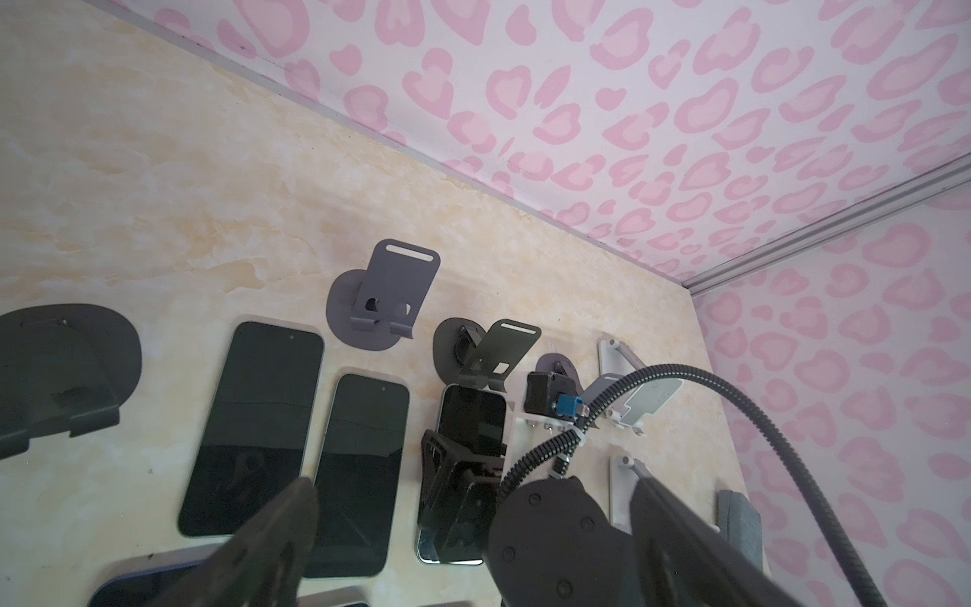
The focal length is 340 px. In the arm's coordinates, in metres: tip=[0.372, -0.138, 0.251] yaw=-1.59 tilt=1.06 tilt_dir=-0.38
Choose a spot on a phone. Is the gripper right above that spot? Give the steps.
Phone: pixel (254, 435)
Going straight down, the gripper lands at: (309, 497)
Gap right in the picture ≈ -0.050 m
Gap up in the picture ≈ 0.040 m
Picture right, in the arm's axes = (cos(yaw), sin(yaw)) = (cos(-1.59), sin(-1.59)) = (-0.019, -1.000)
Picture up, in the arm's axes = (-sin(yaw), cos(yaw)) = (1.000, -0.019)
Move = gap right * picture right + gap up * picture up = -0.050 * (-0.019, -1.000) + 0.040 * (1.000, -0.019) = (0.041, 0.049) m
Goal = tip + move = (0.372, -0.138) + (0.041, 0.049) = (0.413, -0.089) m
Length of the move = sqrt(0.041^2 + 0.049^2) = 0.064 m
Lined up (within 0.02 m)? 0.064 >= 0.02, so no
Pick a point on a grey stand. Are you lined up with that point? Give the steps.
Grey stand: pixel (376, 298)
Going straight down, the gripper lands at: (309, 497)
Gap right in the picture ≈ 0.012 m
Gap up in the picture ≈ 0.143 m
Picture right, in the arm's axes = (cos(yaw), sin(yaw)) = (cos(-1.59), sin(-1.59)) = (-0.019, -1.000)
Picture up, in the arm's axes = (-sin(yaw), cos(yaw)) = (1.000, -0.019)
Move = gap right * picture right + gap up * picture up = 0.012 * (-0.019, -1.000) + 0.143 * (1.000, -0.019) = (0.143, -0.015) m
Goal = tip + move = (0.372, -0.138) + (0.143, -0.015) = (0.515, -0.153) m
Length of the move = sqrt(0.143^2 + (-0.015)^2) = 0.144 m
Lined up (within 0.02 m)? 0.144 >= 0.02, so no
